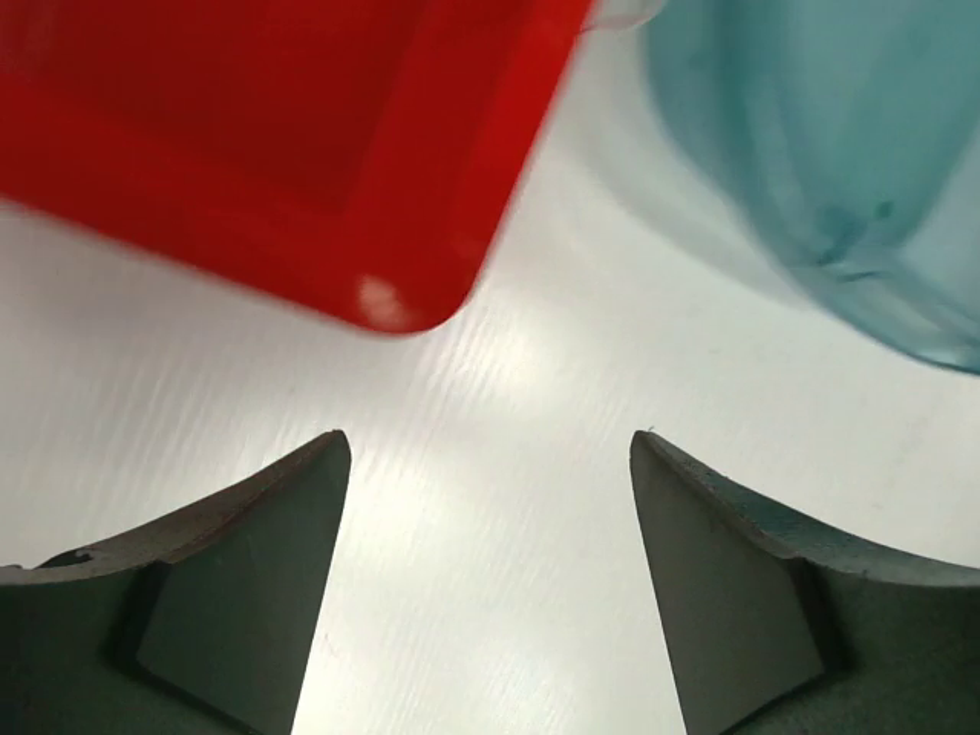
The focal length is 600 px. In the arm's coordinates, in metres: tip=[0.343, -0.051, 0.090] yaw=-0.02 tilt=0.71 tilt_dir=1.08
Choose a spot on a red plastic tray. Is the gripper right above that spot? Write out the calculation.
Red plastic tray: pixel (317, 152)
Spot straight below the gripper: (390, 380)
Error right in the image ~ -0.023 m
Error up in the image ~ 0.078 m
Image right, in the arm's axes = (cos(yaw), sin(yaw)) = (cos(-0.02), sin(-0.02)) = (1.000, -0.020)
Image up, in the arm's axes = (-sin(yaw), cos(yaw)) = (0.020, 1.000)
Move = error right * image right + error up * image up = -0.023 * (1.000, -0.020) + 0.078 * (0.020, 1.000) = (-0.021, 0.078) m
New position = tip + move = (0.343, -0.051) + (-0.021, 0.078) = (0.322, 0.027) m
Length of the move = sqrt((-0.021)**2 + 0.078**2) = 0.081 m
Lined up (within 0.02 m)? 0.081 >= 0.02, so no
